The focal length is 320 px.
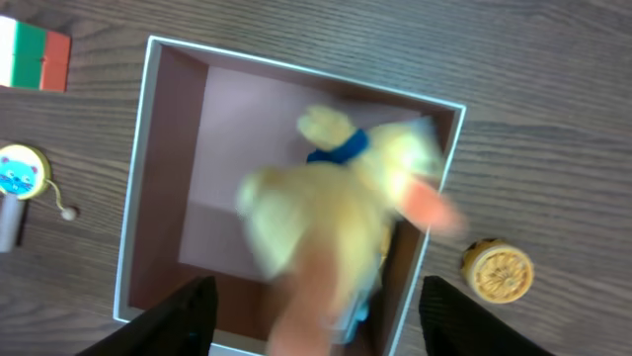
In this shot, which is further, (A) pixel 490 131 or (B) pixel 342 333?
(A) pixel 490 131

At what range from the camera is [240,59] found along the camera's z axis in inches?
7.73

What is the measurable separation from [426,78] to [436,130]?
0.076 meters

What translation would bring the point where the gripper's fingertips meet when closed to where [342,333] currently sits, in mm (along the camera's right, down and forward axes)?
(21, 80, 139)

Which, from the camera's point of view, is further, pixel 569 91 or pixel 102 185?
pixel 102 185

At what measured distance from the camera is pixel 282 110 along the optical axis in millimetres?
281

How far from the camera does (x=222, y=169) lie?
0.292m

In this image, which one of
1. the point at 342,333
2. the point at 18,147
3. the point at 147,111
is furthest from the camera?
the point at 18,147

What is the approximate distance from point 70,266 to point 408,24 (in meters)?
0.390

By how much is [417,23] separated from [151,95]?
212mm

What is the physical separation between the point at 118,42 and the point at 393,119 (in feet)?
0.822

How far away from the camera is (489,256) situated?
0.269 metres

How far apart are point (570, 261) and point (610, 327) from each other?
0.252 feet

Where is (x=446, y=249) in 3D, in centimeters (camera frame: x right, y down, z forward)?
(12.3, 6.7, 29.3)

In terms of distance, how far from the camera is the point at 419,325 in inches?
12.07

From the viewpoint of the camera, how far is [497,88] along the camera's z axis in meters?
0.268

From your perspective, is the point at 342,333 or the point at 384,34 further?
the point at 384,34

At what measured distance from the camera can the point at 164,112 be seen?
8.62 inches

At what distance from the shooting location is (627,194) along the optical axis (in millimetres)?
276

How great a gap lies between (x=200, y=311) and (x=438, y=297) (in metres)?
0.062

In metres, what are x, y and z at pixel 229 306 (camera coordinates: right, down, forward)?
(-0.068, 0.106, 0.261)

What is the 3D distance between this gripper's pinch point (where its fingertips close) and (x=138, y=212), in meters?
0.170

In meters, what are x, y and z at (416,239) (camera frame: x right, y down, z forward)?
(0.067, 0.041, 0.207)

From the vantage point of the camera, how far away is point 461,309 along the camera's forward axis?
0.228ft

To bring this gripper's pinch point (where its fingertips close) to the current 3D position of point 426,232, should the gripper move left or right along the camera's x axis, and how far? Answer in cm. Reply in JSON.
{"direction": "right", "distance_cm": 7.1}

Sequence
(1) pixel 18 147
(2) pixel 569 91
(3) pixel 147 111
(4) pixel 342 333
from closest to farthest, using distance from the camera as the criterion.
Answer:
1. (3) pixel 147 111
2. (4) pixel 342 333
3. (2) pixel 569 91
4. (1) pixel 18 147

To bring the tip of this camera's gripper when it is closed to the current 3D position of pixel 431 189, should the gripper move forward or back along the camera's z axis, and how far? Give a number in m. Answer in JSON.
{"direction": "forward", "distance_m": 0.103}
